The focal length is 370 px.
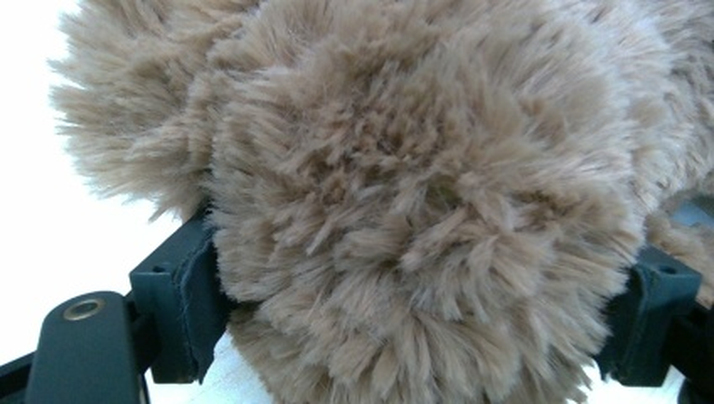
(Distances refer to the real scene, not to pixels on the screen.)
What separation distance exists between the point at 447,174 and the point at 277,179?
3.1cm

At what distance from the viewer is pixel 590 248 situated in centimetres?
5.4

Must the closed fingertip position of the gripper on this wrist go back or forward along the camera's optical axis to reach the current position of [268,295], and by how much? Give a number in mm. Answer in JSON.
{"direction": "back", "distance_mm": 50}

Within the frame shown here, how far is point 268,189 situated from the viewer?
67 mm

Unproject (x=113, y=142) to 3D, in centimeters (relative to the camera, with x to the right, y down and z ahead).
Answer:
(-4.6, -1.1, 6.9)

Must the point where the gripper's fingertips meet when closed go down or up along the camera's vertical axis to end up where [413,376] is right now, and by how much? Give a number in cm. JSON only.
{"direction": "down", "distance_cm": 1.9}

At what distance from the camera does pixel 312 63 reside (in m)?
0.055

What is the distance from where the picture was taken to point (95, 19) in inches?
2.56

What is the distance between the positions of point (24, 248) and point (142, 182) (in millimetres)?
116

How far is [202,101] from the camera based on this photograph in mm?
62

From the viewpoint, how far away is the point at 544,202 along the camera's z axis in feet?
0.172

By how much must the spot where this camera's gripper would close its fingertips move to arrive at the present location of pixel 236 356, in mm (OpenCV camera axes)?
(-50, 44, 10)

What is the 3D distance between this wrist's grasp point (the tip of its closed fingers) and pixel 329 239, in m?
0.057

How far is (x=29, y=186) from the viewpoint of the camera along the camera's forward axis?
154 mm

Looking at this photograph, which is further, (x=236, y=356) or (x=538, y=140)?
(x=236, y=356)

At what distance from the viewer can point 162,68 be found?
0.064 meters

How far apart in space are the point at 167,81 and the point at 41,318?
12.4 cm

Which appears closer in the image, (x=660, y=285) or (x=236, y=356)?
(x=660, y=285)

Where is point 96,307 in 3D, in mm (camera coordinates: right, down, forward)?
(-44, 18, 61)

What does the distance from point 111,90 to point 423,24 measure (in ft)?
0.184

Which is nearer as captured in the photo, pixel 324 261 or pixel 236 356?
pixel 324 261

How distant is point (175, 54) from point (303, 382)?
0.203 ft

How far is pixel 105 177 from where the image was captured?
2.83 inches

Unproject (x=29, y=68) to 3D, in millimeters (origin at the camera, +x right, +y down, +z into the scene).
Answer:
(-162, -66, 179)
